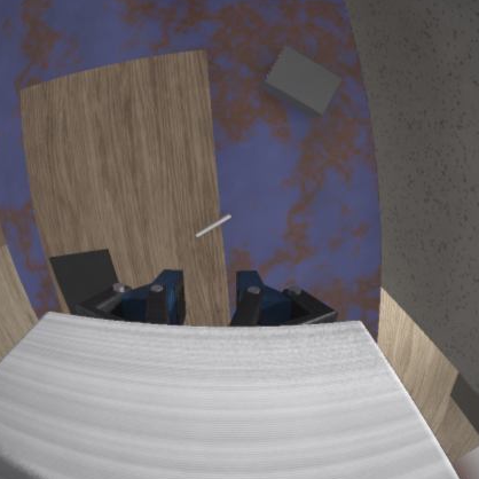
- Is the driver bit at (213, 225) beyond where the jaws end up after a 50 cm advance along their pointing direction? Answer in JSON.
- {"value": false}
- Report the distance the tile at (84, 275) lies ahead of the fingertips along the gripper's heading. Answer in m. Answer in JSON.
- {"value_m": 0.216}
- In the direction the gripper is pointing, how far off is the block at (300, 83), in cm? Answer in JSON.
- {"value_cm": 17.7}
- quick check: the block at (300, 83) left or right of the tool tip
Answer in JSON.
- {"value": "right"}
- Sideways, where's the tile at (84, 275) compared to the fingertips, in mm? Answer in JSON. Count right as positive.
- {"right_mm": -194}
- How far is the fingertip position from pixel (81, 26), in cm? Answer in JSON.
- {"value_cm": 36.4}
